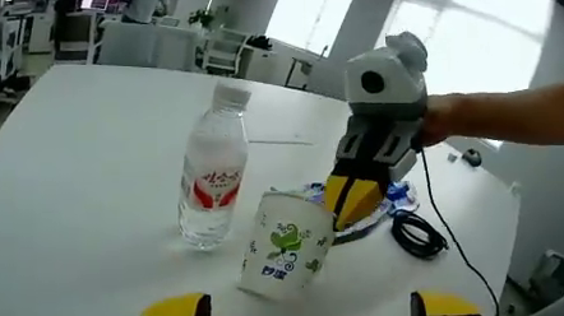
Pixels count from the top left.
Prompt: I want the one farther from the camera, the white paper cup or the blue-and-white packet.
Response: The blue-and-white packet

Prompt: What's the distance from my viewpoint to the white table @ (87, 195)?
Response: 248 millimetres

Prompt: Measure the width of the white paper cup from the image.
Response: 59 millimetres

